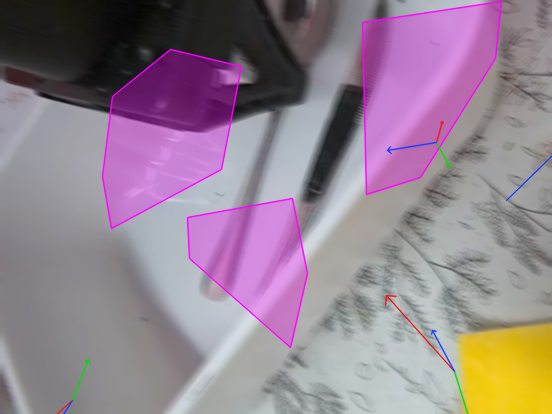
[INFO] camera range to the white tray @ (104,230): 32.2 cm
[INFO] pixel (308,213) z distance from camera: 24.6 cm
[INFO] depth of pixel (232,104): 22.5 cm
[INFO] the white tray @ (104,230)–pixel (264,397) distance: 13.3 cm
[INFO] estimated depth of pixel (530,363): 17.1 cm
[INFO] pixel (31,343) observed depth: 26.5 cm
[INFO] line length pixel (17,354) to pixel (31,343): 0.9 cm
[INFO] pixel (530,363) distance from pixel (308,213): 11.7 cm
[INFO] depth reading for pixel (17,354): 25.7 cm
